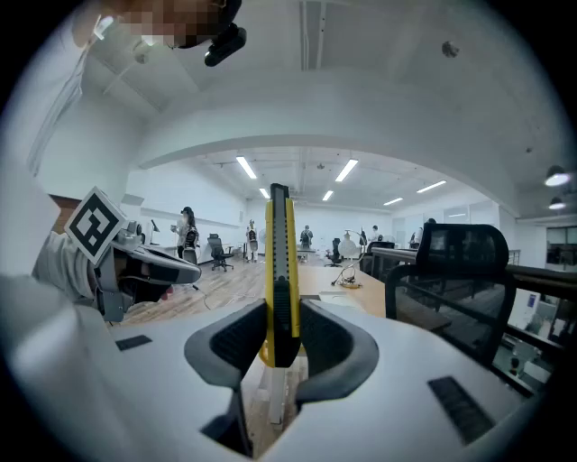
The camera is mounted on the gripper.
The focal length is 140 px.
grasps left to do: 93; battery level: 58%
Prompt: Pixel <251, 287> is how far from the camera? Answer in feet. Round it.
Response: 9

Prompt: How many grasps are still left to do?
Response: There are 93 grasps left to do.

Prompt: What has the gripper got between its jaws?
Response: A yellow and black utility knife.

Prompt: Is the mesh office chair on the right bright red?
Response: No, it's black.

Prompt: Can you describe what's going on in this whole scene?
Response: A wrist or hand-held gripper camera looks out over a bright, open room with white walls, long ceiling lights and a wooden floor. A yellow and black utility knife stands upright between the gripper's dark jaws, with a light tabletop and a black mesh office chair nearby. Several people are in the background, and someone leans in at the top left.

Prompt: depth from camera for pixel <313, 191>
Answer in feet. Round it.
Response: 18

